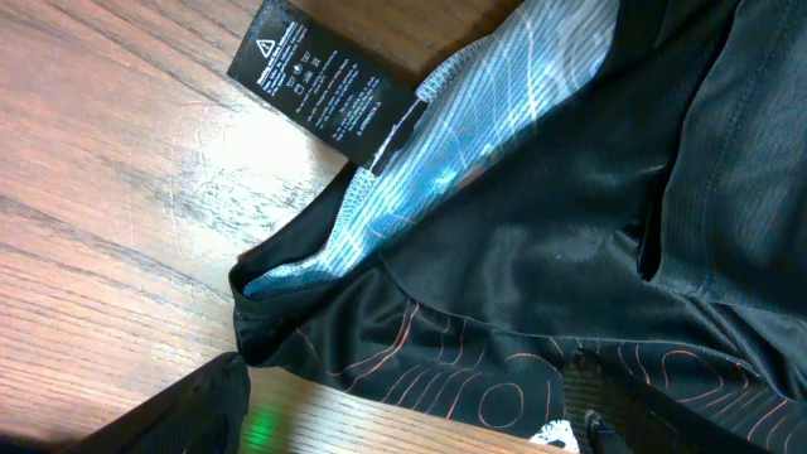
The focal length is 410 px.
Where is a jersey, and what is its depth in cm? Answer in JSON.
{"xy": [542, 278], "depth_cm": 17.3}
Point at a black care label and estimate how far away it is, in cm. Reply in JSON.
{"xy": [322, 88], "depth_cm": 13.2}
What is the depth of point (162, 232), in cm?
15.7
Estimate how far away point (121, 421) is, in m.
0.062
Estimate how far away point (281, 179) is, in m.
0.151
